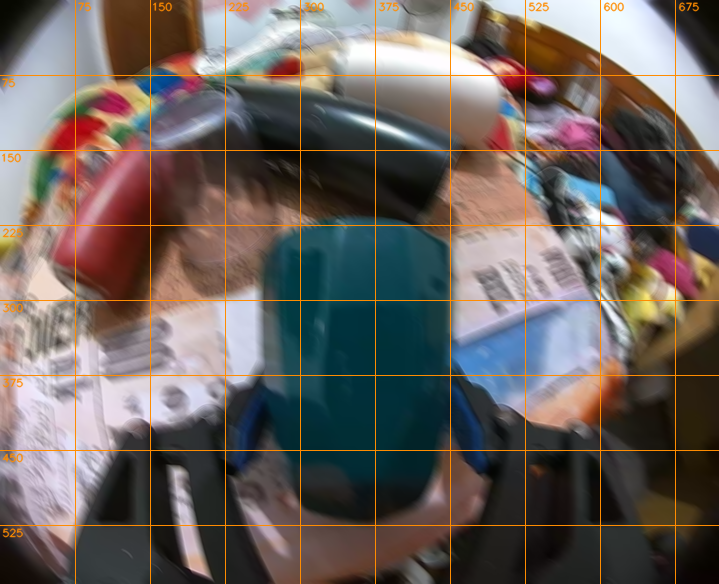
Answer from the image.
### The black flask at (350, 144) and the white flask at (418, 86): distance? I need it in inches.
Somewhere around 3.7 inches.

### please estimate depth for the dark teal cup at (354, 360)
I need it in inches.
2.7 inches or so.

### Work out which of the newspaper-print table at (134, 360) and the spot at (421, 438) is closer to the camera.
the spot at (421, 438)

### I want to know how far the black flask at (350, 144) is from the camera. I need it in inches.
Roughly 5.0 inches from the viewpoint.

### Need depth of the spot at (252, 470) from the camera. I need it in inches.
The spot at (252, 470) sits about 3.9 inches away.

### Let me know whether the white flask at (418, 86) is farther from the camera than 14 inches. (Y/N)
N

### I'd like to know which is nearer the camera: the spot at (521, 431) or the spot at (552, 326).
The spot at (521, 431).

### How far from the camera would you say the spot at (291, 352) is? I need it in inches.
That's 2.8 inches.

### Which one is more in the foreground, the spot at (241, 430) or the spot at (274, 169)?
I'd say the spot at (241, 430).

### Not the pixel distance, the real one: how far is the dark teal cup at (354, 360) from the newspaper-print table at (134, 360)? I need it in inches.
Estimated: 5.4 inches.

